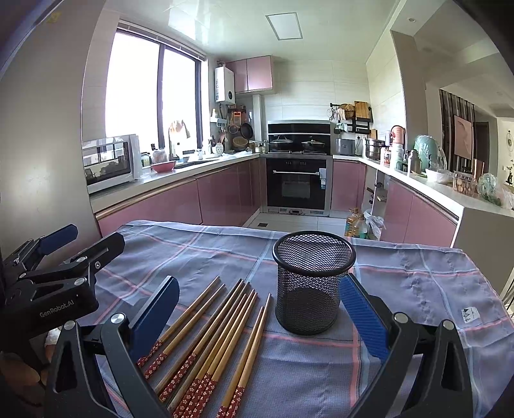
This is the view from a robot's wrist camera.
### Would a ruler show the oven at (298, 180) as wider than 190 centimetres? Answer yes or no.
no

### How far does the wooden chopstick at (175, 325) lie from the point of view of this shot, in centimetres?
about 21 centimetres

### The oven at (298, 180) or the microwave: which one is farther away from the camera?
the oven

